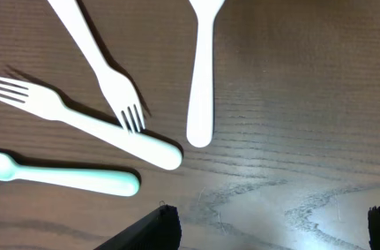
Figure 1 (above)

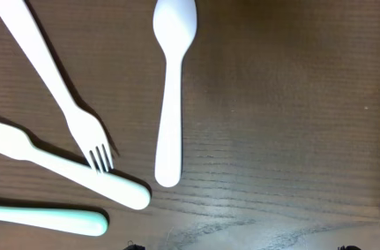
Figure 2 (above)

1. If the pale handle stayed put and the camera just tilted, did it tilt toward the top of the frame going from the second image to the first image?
No.
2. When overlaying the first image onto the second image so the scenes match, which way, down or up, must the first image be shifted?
Down.
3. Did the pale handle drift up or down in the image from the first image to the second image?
Down.
